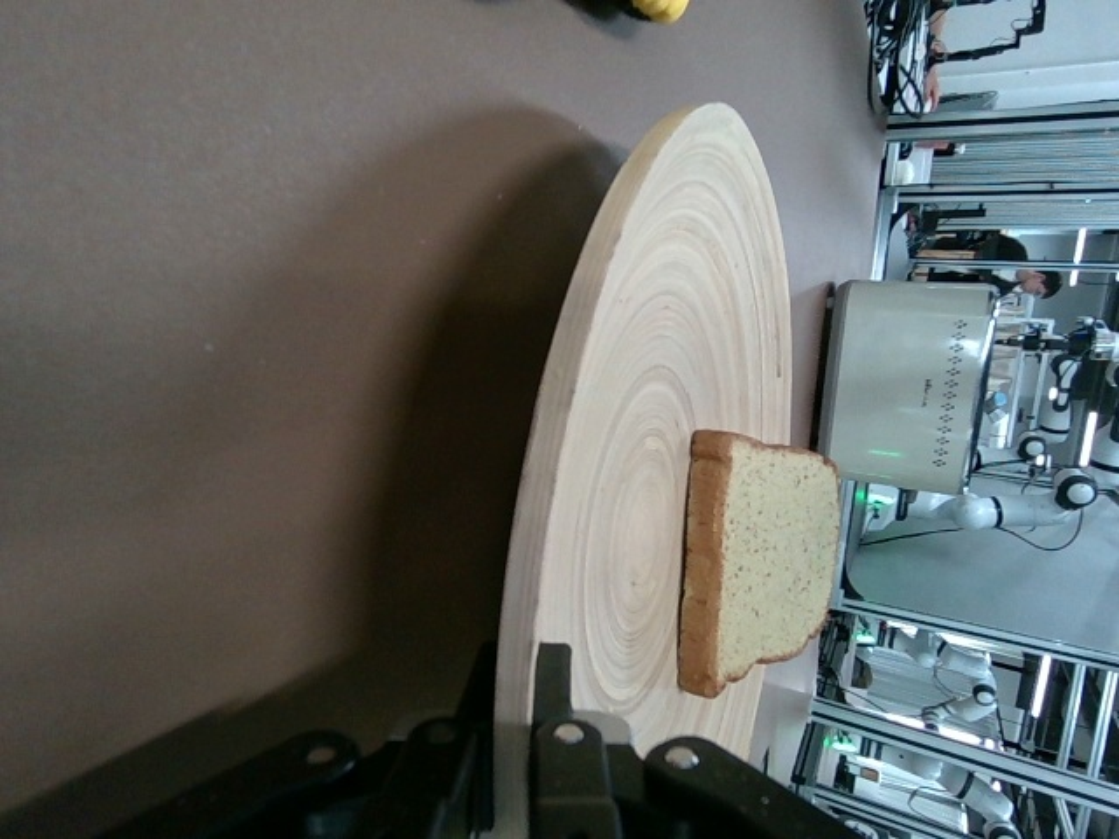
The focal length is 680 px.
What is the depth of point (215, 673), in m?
0.121
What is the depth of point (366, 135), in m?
0.137
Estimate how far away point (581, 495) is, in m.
0.195
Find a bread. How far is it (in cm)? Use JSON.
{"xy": [757, 560], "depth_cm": 32.3}
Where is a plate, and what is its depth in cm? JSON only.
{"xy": [674, 401], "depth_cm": 27.2}
